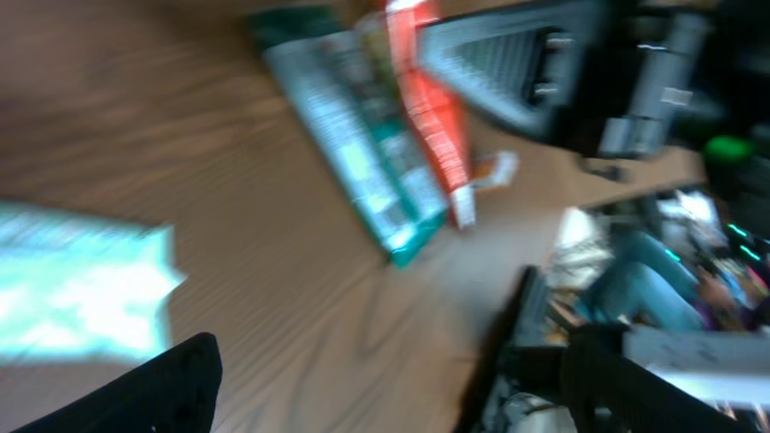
For alignment with the teal packet at (295, 31), what lateral step should the arm take? No need to be exact.

10 centimeters to the left

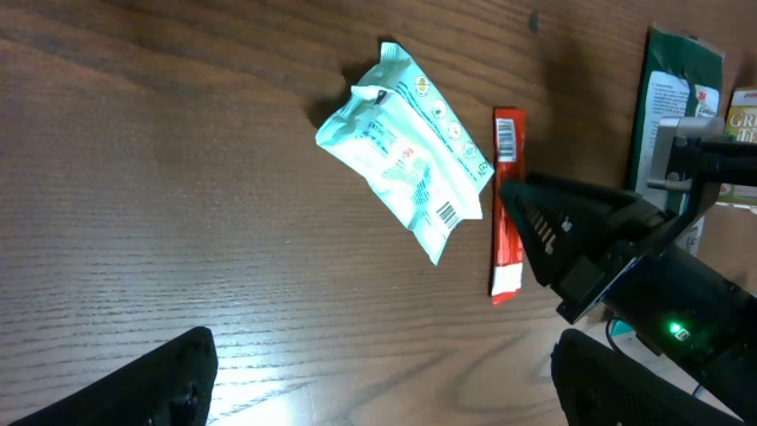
For alignment with the package at (395, 135), what lateral step should the arm take? No need to be exact.

1 centimeter to the right

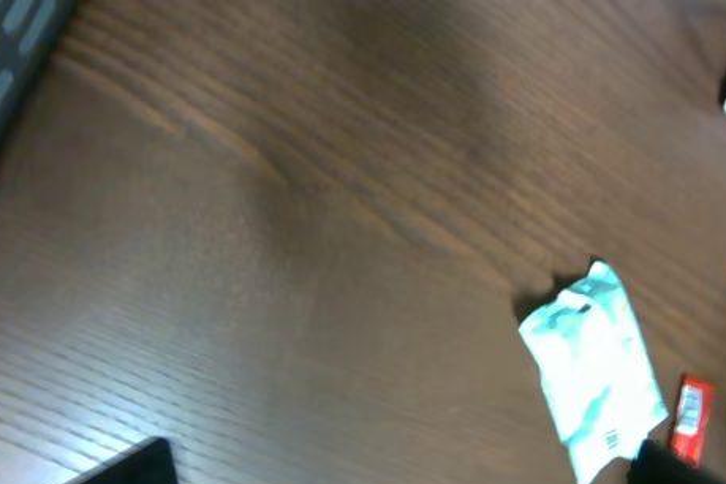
For alignment with the red packet at (698, 389), what lateral step should the arm take? No need to be exact.

23 centimeters to the right

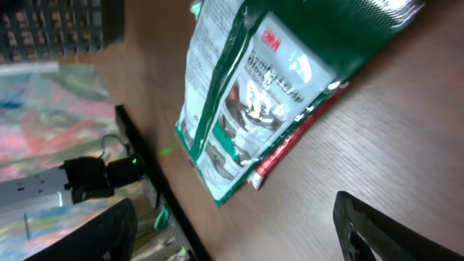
For alignment with the package at (278, 50), what lateral step should the arm take? No need to be exact.

3 centimeters to the right

